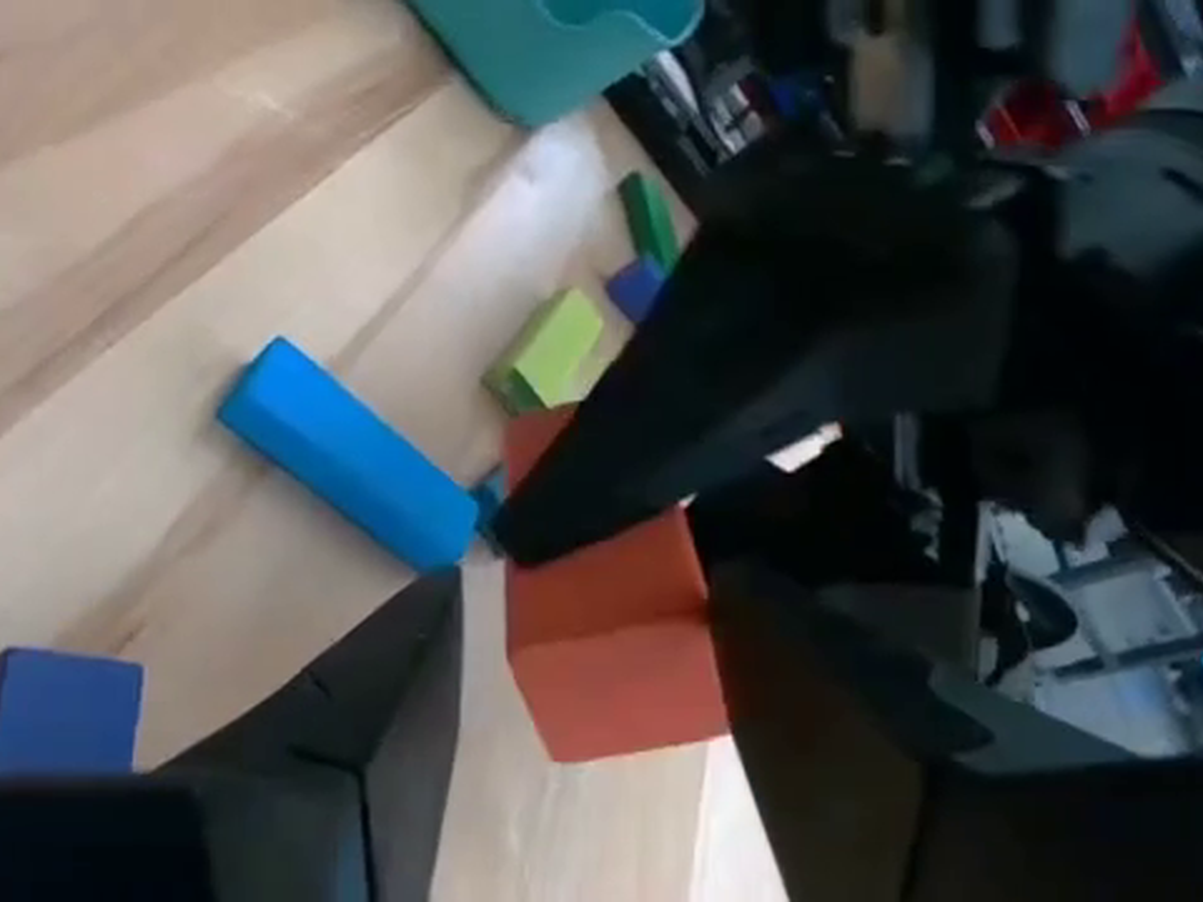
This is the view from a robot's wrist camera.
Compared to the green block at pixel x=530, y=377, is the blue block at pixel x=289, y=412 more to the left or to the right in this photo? Left.
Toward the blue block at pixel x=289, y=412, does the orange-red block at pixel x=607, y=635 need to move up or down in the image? Up.
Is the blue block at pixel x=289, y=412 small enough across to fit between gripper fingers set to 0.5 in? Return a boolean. False
